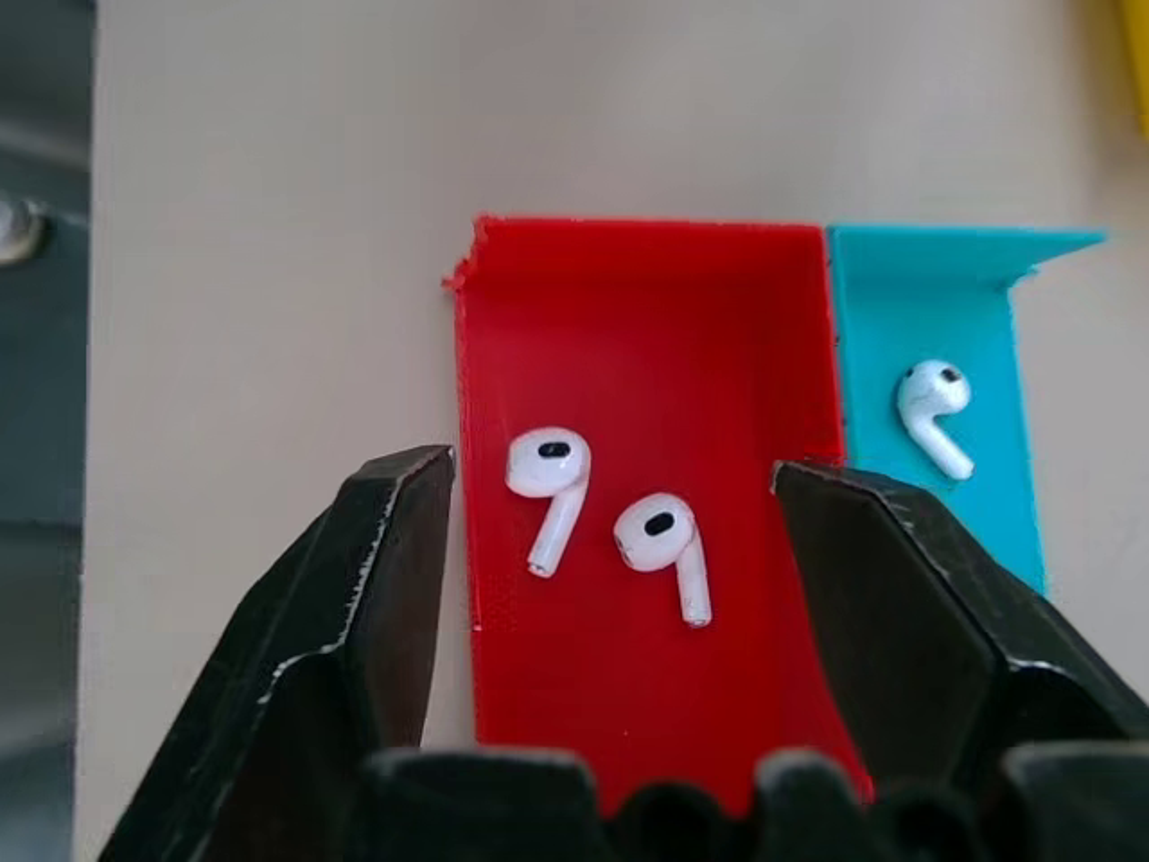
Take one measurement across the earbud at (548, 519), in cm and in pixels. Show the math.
Real size ≈ 3.3 cm
Edges: (548, 428), (548, 577)
Apparent size = 577 - 428 = 149 px
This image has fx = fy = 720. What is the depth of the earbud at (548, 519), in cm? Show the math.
Distance from the camera = focal length · real size / apparent size = 720 · 3.3 / 149 = 15.9 cm
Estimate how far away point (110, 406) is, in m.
0.15
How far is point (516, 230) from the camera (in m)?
0.14
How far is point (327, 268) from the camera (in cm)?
15.8
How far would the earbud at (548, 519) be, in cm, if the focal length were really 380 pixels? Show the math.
Distance from the camera = focal length · real size / apparent size = 380 · 3.3 / 149 = 8.4 cm
